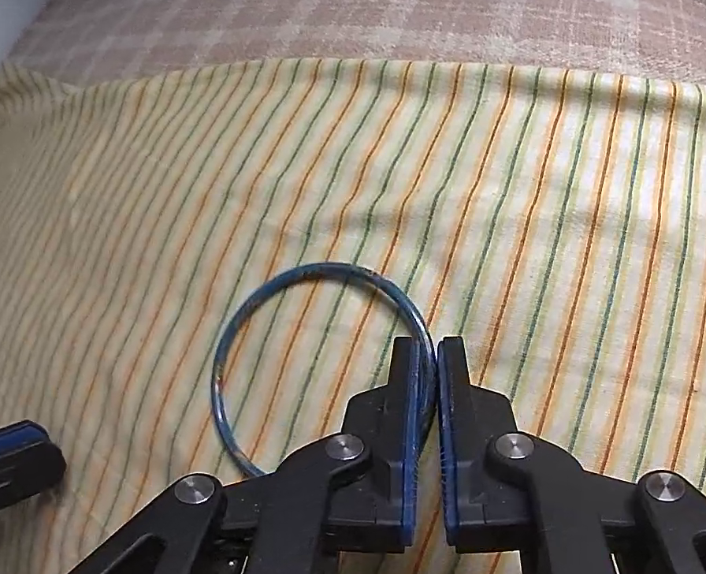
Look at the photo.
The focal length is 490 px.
Question: Going by depth from the camera, is the point at (140, 65) the nearer one relative to the point at (640, 65)?
Answer: No.

Question: Report the point-to-point distance between the point at (196, 320) and the point at (640, 65). No need to be exact. Say it as you would aloud.
Answer: Eighteen centimetres.

Question: How far is the point at (196, 320) from me, looking through this camera? No need to be exact. Say it as you would aloud.
Answer: Sixteen centimetres.

Question: 10 centimetres: is the point at (57, 443) farther than that from the camera?
Answer: Yes.

Question: distance from camera to the point at (695, 379)? No need to be exact. Say it as you would aloud.
Answer: Ten centimetres.

Question: How far is the point at (395, 272) from where the picture was taken? No need to be exact. Say it as you would aloud.
Answer: Fourteen centimetres.

